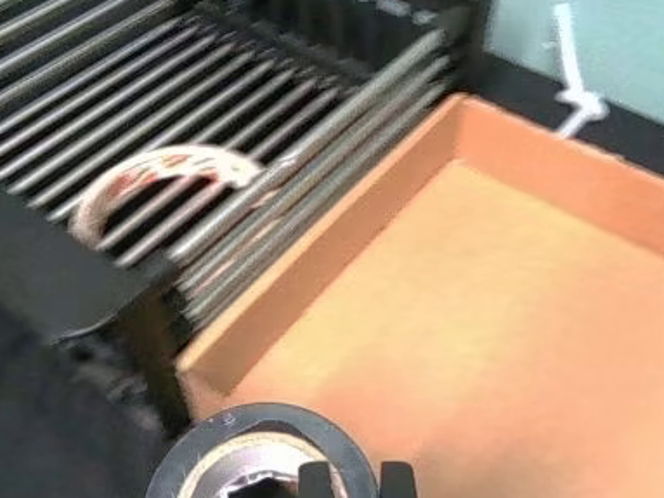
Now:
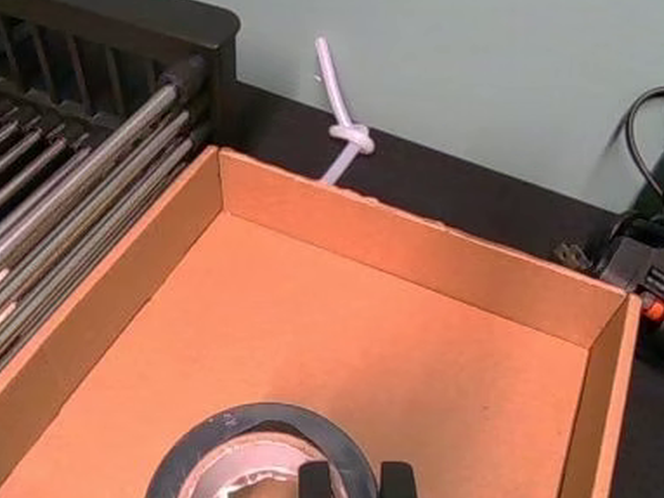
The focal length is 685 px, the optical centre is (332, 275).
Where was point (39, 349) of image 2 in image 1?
[304, 250]
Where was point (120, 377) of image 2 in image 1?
[357, 291]
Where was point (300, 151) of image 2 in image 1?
[529, 112]
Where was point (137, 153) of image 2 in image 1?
[397, 92]
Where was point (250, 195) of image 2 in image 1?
[485, 144]
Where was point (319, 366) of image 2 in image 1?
[542, 309]
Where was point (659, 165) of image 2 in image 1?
out of view
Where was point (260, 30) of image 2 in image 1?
out of view
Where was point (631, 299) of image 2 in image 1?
out of view
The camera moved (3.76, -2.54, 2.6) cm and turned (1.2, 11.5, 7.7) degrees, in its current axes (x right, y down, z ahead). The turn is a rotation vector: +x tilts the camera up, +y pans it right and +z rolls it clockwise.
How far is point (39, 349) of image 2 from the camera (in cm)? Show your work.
Match in image 1: (304, 250)
Lens distortion: small
Corrected for the turn = (304, 250) rotated by (-1.2, -11.5, -7.7) degrees = (161, 277)
Parallax in x = 161 - 39 = 122 px
Pixels from centre = 161 - 332 = -171 px
Depth = (focal length * move right - pixels from centre * move ahead) / parallax = (685 * 3.76 - (-171) * 2.6) / 122 = (2575.6 - (-444.6)) / 122 = 3020.2 / 122 = 24.8 cm
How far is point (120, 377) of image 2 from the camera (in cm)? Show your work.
Match in image 1: (357, 291)
Lens distortion: small
Corrected for the turn = (357, 291) rotated by (-1.2, -11.5, -7.7) degrees = (222, 311)
Parallax in x = 222 - 120 = 102 px
Pixels from centre = 222 - 332 = -110 px
Depth = (focal length * move right - pixels from centre * move ahead) / parallax = (685 * 3.76 - (-110) * 2.6) / 102 = (2575.6 - (-286)) / 102 = 2861.6 / 102 = 28.1 cm
